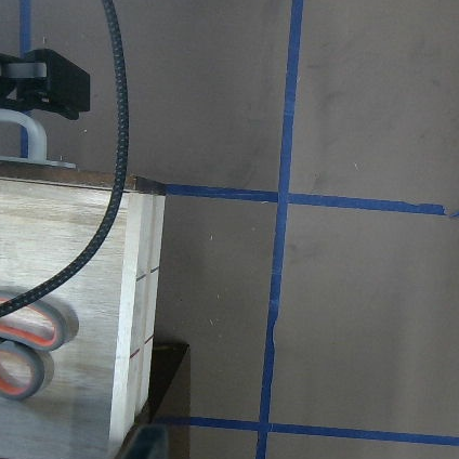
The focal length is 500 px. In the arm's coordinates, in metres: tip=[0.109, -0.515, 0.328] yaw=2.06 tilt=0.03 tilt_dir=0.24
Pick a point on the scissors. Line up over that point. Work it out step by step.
Scissors: at (3, 349)
Going straight down, the gripper lands at: (296, 266)
Error right in the image ≈ -0.216 m
Error up in the image ≈ -0.036 m
Image right, in the arm's axes = (cos(yaw), sin(yaw)) = (cos(2.06), sin(2.06)) = (-0.470, 0.883)
Image up, in the arm's axes = (-sin(yaw), cos(yaw)) = (-0.883, -0.470)
Move = error right * image right + error up * image up = -0.216 * (-0.470, 0.883) + (-0.036) * (-0.883, -0.470) = (0.133, -0.174) m
New position = tip + move = (0.109, -0.515) + (0.133, -0.174) = (0.242, -0.689) m
Length of the move = sqrt(0.133^2 + (-0.174)^2) = 0.219 m
Lined up before the move (within 0.02 m)? 0.219 >= 0.02, so no
